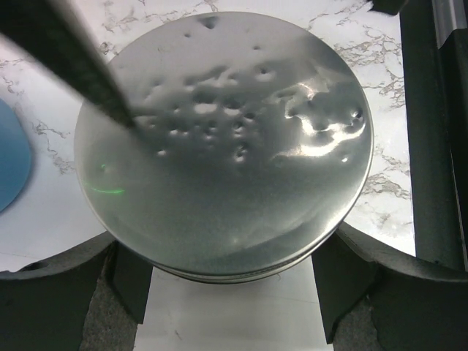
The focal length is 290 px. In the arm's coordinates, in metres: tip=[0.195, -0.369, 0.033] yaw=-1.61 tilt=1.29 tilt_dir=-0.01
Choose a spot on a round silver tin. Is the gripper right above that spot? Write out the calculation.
Round silver tin: pixel (220, 140)
Spot straight below the gripper: (235, 212)
Gap right in the image ≈ 0.004 m
Gap up in the image ≈ -0.003 m
Image right, in the arm's axes = (cos(yaw), sin(yaw)) = (cos(-1.61), sin(-1.61)) = (-0.039, -0.999)
Image up, in the arm's axes = (-sin(yaw), cos(yaw)) = (0.999, -0.039)
Move = gap right · image right + gap up · image up = 0.004 · (-0.039, -0.999) + (-0.003) · (0.999, -0.039) = (-0.003, -0.004) m
Target = tip + move = (0.195, -0.369) + (-0.003, -0.004) = (0.192, -0.373) m
Distance to move = √((-0.003)² + (-0.004)²) = 0.005 m
Lined up (within 0.02 m)? 0.005 < 0.02, so yes
